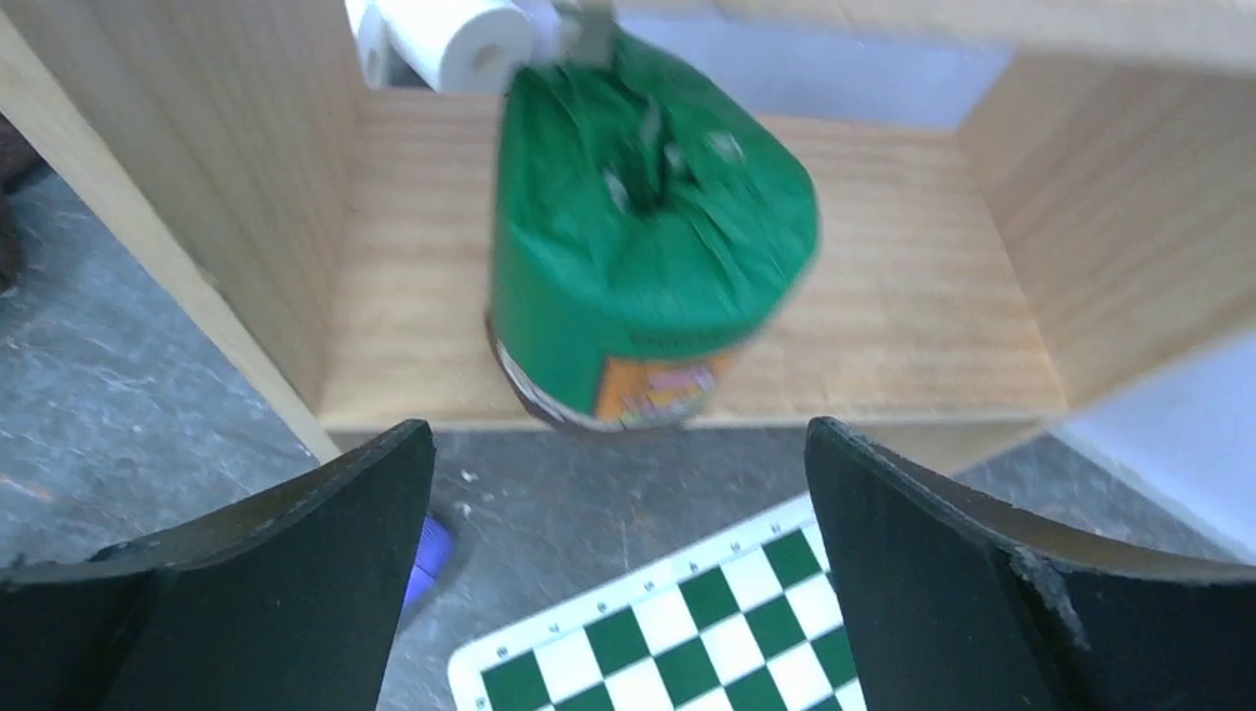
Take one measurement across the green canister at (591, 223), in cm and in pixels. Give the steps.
Real span: about 9.8 cm
Edge pixels: (497, 149), (740, 340)
Span in pixels = sqrt((740 - 497)^2 + (340 - 149)^2) = 309 px
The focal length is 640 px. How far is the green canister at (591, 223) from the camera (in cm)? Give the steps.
Distance = focal length * real span / span in pixels = 640 * 9.8 / 309 = 20.3 cm
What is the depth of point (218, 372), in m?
0.487
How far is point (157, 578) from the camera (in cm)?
6.2
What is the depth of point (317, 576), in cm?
9.3
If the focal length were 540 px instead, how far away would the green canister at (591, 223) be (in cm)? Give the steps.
Distance = focal length * real span / span in pixels = 540 * 9.8 / 309 = 17.1 cm
